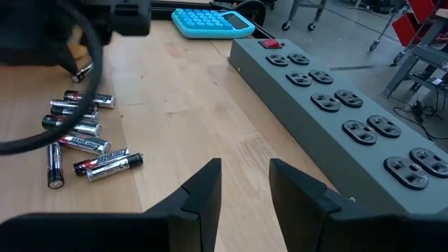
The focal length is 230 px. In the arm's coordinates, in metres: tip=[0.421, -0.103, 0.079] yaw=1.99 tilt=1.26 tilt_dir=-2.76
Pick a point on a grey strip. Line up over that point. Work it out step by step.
Grey strip: pixel (336, 113)
Spot straight below the gripper: (224, 244)
Error right in the picture ~ 0.114 m
Error up in the picture ~ 0.125 m
Picture right, in the arm's axes = (cos(yaw), sin(yaw)) = (cos(1.99), sin(1.99)) = (-0.407, 0.913)
Picture up, in the arm's axes = (-sin(yaw), cos(yaw)) = (-0.913, -0.407)
Move = error right * picture right + error up * picture up = 0.114 * (-0.407, 0.913) + 0.125 * (-0.913, -0.407) = (-0.161, 0.053) m
Target = tip + move = (0.421, -0.103) + (-0.161, 0.053) = (0.260, -0.050) m
Distance to move = sqrt((-0.161)**2 + 0.053**2) = 0.169 m
Already lined up (within 0.02 m)? 0.169 >= 0.02, so no
